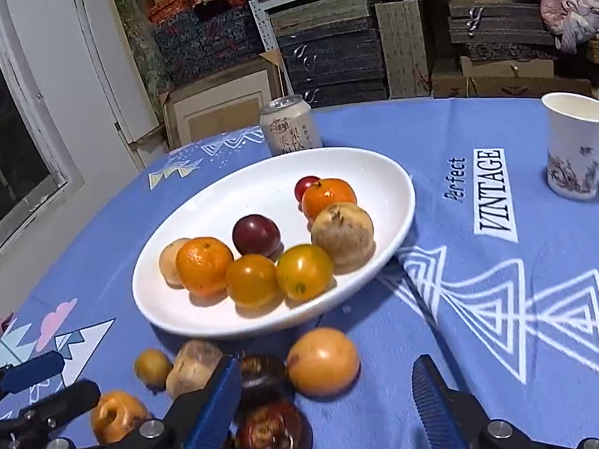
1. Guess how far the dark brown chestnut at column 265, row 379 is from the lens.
0.172 m
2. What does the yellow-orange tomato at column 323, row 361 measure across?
0.039 m
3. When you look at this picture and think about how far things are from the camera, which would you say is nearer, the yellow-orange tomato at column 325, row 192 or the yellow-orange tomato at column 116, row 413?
the yellow-orange tomato at column 116, row 413
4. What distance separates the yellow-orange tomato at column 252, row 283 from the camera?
0.224 m
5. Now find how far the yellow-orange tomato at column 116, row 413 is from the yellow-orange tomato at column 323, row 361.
0.136 m
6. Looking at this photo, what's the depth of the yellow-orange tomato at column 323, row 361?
0.177 m
